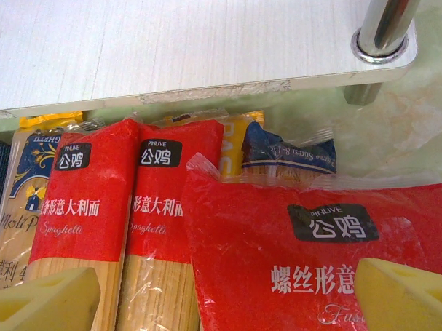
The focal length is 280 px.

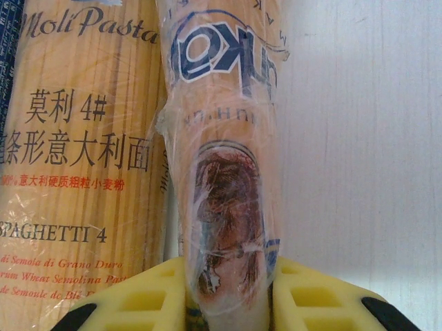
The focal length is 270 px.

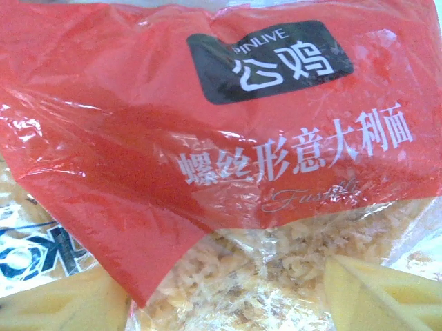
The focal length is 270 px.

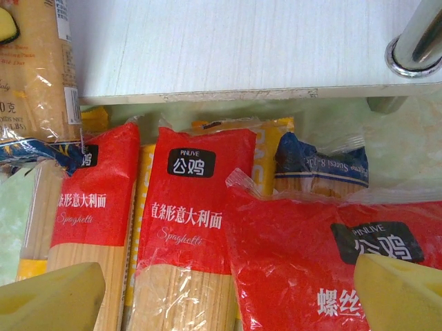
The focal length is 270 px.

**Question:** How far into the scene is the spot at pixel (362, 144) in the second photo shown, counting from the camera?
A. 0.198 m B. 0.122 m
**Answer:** B. 0.122 m

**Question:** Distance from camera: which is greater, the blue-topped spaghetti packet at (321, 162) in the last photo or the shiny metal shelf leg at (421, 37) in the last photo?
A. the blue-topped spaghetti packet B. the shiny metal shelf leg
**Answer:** A. the blue-topped spaghetti packet

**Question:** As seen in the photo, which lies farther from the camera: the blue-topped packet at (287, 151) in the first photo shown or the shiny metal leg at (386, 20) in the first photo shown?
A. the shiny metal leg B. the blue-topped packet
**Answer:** B. the blue-topped packet

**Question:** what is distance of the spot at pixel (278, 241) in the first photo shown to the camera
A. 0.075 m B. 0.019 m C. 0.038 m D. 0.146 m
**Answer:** D. 0.146 m

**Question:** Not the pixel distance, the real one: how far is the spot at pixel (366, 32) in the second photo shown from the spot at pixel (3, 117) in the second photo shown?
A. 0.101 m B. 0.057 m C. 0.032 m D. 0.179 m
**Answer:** D. 0.179 m

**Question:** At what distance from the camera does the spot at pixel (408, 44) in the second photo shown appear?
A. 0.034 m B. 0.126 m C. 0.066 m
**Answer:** B. 0.126 m

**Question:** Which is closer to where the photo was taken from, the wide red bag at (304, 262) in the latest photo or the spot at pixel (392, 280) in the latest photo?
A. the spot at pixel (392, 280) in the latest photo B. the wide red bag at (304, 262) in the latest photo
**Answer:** A. the spot at pixel (392, 280) in the latest photo

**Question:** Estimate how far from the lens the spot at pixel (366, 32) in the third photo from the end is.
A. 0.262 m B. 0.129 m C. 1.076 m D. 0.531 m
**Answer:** B. 0.129 m

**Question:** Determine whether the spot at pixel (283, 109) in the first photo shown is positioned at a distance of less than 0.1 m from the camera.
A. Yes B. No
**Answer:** B. No

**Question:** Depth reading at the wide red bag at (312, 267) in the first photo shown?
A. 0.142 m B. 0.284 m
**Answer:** A. 0.142 m

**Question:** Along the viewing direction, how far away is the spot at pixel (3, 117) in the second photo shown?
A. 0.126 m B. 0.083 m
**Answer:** A. 0.126 m

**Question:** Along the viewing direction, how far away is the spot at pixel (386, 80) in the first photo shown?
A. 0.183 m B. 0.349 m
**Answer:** A. 0.183 m

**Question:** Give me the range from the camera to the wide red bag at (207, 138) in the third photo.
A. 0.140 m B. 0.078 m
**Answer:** B. 0.078 m

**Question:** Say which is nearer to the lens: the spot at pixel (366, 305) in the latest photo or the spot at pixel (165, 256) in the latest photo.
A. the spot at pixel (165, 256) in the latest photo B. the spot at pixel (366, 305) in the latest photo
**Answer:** B. the spot at pixel (366, 305) in the latest photo

